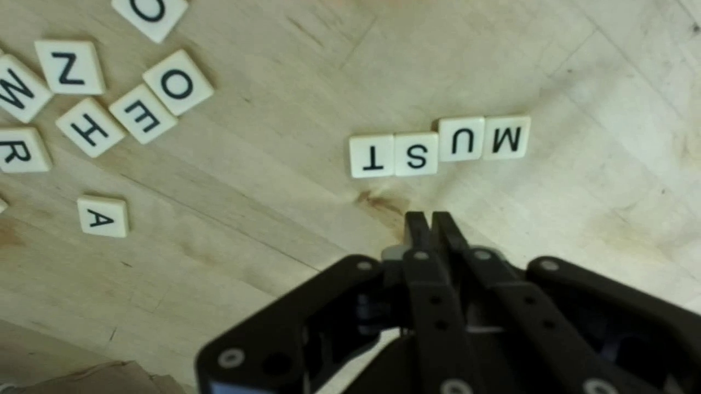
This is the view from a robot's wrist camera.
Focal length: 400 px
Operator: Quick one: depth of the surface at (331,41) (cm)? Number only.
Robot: 14.9
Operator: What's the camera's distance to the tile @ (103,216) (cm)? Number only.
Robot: 17.9
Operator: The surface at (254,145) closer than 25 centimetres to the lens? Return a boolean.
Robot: True
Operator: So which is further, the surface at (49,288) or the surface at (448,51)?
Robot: surface at (49,288)
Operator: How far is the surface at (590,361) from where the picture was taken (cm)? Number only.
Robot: 7.5
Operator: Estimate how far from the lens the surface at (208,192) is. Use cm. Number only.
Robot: 18.0
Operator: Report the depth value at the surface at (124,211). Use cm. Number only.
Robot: 18.0
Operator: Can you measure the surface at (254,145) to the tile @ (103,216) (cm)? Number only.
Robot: 7.6
